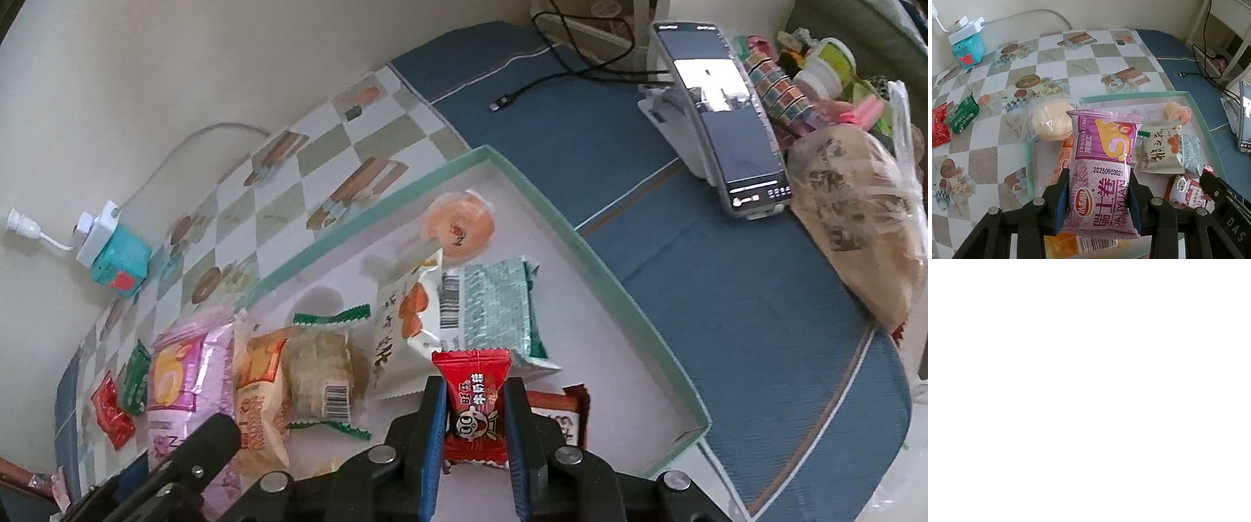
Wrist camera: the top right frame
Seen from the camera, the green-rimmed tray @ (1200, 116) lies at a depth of 23.4 centimeters.
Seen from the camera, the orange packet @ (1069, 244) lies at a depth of 12.5 centimeters.
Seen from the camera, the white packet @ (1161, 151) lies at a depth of 19.2 centimeters.
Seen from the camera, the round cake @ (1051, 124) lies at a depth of 16.9 centimeters.
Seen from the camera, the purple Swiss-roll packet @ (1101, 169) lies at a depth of 9.5 centimeters.
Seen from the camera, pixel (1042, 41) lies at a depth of 35.8 centimeters.
